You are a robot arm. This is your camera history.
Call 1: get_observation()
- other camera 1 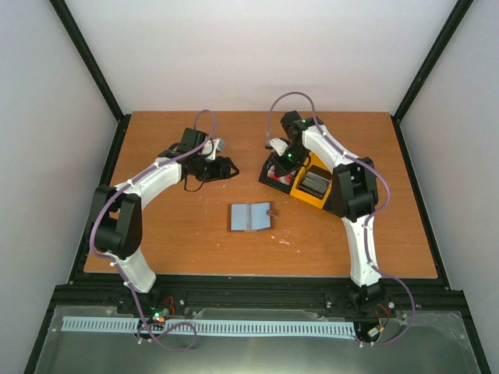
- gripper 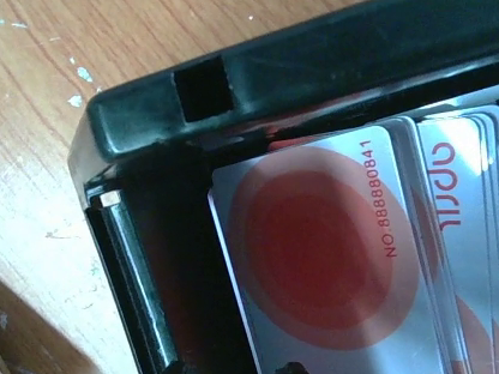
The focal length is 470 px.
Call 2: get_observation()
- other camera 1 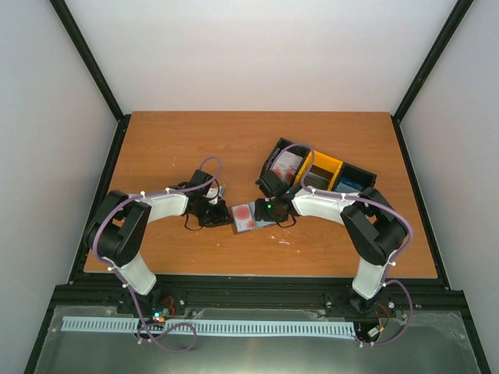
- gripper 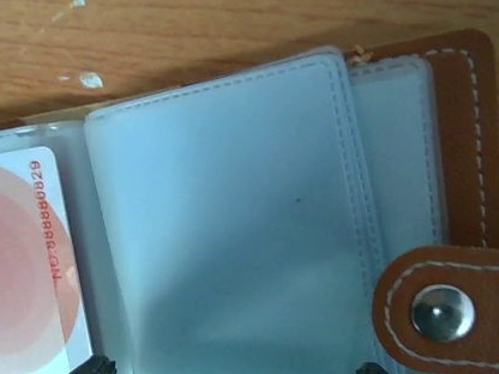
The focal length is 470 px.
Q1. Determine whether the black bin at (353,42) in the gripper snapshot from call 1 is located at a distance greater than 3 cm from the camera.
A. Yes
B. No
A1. A

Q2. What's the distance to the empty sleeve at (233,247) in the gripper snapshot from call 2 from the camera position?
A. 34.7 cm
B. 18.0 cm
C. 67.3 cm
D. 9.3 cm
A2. D

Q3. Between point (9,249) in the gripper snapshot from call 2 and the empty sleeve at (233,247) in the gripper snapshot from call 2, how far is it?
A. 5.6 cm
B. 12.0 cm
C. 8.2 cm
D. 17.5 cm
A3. A

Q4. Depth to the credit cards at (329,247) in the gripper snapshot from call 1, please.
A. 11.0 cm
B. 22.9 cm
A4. A

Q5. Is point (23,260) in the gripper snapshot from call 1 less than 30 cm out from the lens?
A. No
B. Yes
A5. B

